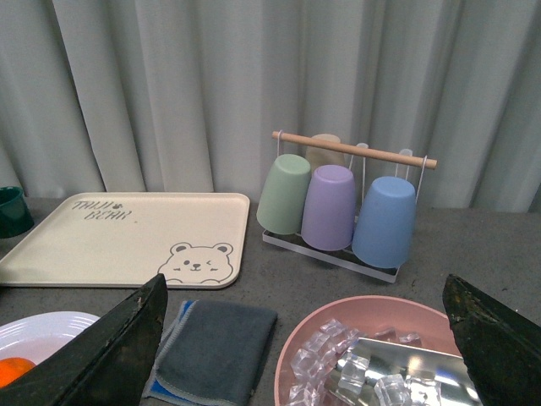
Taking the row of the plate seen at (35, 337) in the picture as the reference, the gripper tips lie above it.
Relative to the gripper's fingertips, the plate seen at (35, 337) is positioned 29.7 centimetres to the left, 27.3 centimetres down and 19.6 centimetres forward.
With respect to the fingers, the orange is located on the left.
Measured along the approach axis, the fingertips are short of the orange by 13.7 centimetres.
